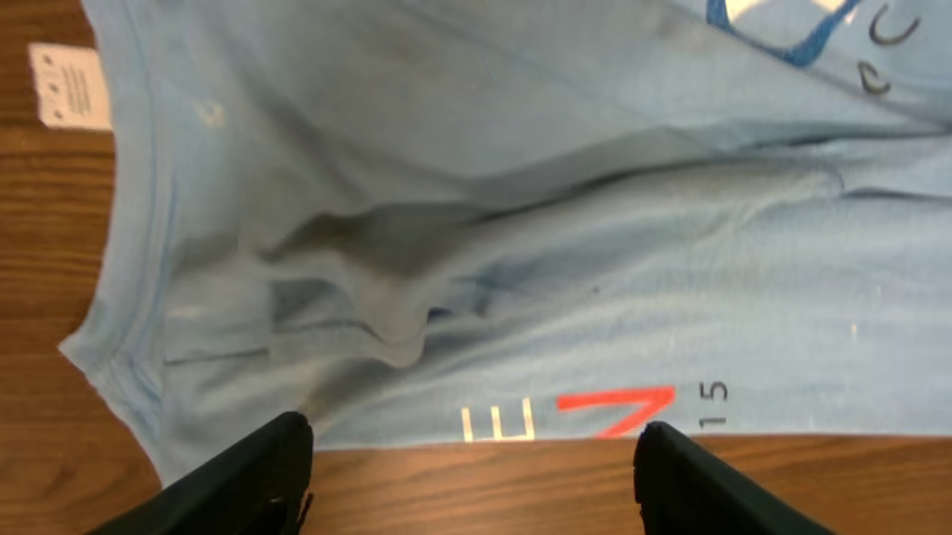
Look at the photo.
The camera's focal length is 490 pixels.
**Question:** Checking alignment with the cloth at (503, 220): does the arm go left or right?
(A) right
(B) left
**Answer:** (A)

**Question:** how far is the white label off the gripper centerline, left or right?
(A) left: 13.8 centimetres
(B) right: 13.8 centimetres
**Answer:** (A)

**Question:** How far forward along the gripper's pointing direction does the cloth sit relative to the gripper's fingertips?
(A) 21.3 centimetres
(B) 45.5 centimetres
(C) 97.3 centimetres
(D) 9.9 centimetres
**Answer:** (D)

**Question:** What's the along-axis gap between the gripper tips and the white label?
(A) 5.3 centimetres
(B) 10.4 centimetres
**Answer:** (B)

